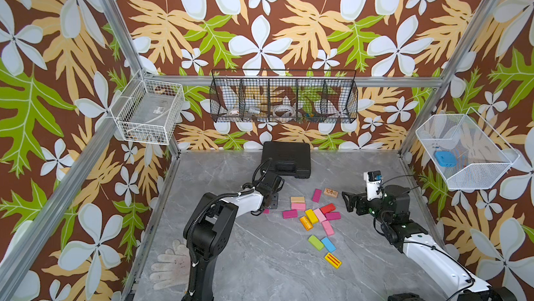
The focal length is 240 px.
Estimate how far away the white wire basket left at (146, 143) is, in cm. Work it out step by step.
Real size: about 14.3 cm
Edge pixels: (124, 141), (168, 145)
Apparent size = sqrt((168 - 124)^2 + (145 - 141)^2) = 44 px
Distance = focal length * real size / apparent size = 240 * 14.3 / 44 = 78.0 cm
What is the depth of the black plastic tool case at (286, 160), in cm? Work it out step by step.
Real size: about 24.4 cm
Edge pixels: (260, 159), (311, 160)
Apparent size = sqrt((311 - 260)^2 + (160 - 159)^2) = 51 px
Distance = focal length * real size / apparent size = 240 * 24.4 / 51 = 114.8 cm
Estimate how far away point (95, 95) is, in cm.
71.0
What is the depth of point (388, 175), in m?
1.151
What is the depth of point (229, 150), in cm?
125.5
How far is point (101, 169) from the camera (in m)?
0.734
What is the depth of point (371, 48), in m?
0.864
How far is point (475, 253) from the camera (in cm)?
80.5
